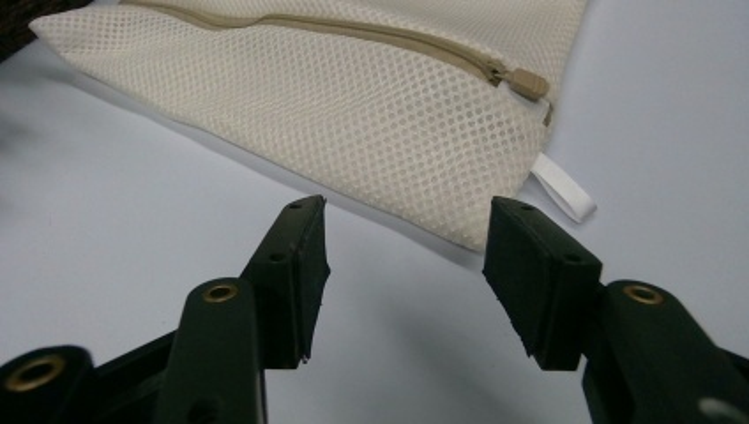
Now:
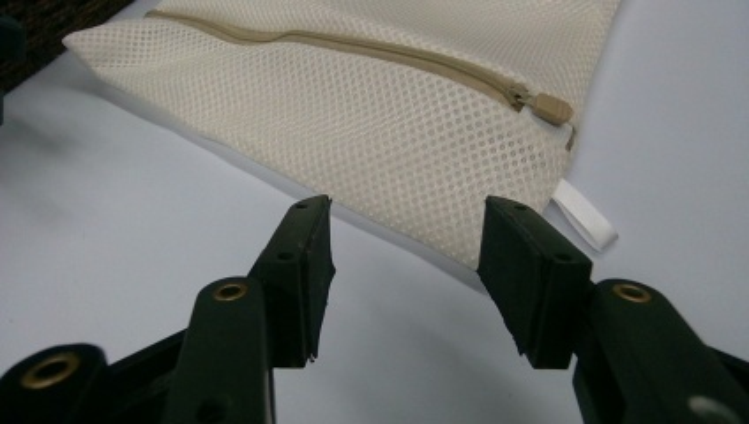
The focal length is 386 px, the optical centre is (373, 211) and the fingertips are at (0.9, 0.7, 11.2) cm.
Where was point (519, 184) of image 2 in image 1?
[498, 157]
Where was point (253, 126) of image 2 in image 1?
[229, 108]
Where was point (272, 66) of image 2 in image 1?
[249, 48]
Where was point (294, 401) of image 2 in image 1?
[286, 401]
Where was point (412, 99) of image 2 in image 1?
[390, 76]
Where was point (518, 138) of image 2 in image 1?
[496, 112]
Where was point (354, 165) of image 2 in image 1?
[332, 142]
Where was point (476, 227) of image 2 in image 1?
[457, 199]
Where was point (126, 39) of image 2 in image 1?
[97, 25]
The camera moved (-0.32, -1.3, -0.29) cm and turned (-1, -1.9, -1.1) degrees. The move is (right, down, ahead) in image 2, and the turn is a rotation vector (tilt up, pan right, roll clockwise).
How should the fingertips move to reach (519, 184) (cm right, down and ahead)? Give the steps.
In image 1: (498, 157)
Lens distortion: small
With the camera's turn undone = (498, 157) rotated by (1, 1.9, 1.1) degrees = (514, 152)
Shift in y = 152 - 184 = -32 px
Pixels from centre = 152 - 211 = -59 px
Depth = (focal length * move down - pixels from centre * move ahead) / shift = (386 * (-1.3) - (-59) * (-0.29)) / (-32) = (-501.8 - 17.11) / (-32) = -518.91 / (-32) = 16.2 cm
Right of the camera = (x - centre x) * depth / focal length = (519 - 373) * 16.2 / 386 = 6.1 cm
Down from the camera = (y - centre y) * depth / focal length = (184 - 211) * 16.2 / 386 = -1.1 cm
Offset = (right, down, depth) - fingertips = (6.1, -1.1, 16.2) - (0.9, 0.7, 11.2) = (5.2, -1.8, 5.0) cm
If I closed now, would that point be between the fingertips? no
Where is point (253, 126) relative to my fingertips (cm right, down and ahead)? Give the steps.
In image 1: (229, 108)
Lens distortion: small
With the camera's turn undone = (229, 108) rotated by (1, 1.9, 1.1) degrees = (245, 99)
Shift in y = 99 - 126 = -27 px
Pixels from centre = 99 - 211 = -112 px
Depth = (focal length * move down - pixels from centre * move ahead) / shift = (386 * (-1.3) - (-112) * (-0.29)) / (-27) = (-501.8 - 32.48) / (-27) = -534.28 / (-27) = 19.8 cm
Right of the camera = (x - centre x) * depth / focal length = (253 - 373) * 19.8 / 386 = -6.2 cm
Down from the camera = (y - centre y) * depth / focal length = (126 - 211) * 19.8 / 386 = -4.4 cm
Offset = (right, down, depth) - fingertips = (-6.2, -4.4, 19.8) - (0.9, 0.7, 11.2) = (-7.1, -5.1, 8.6) cm
If I closed now, would that point be between the fingertips? no
